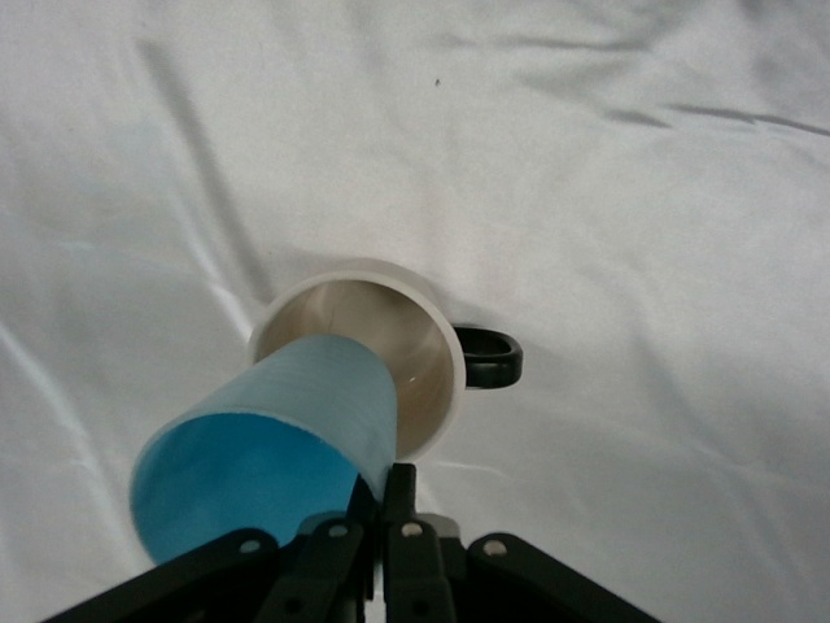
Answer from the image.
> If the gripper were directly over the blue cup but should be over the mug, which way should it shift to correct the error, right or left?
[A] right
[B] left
[A]
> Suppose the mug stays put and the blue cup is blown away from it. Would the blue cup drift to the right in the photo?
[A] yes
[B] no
[B]
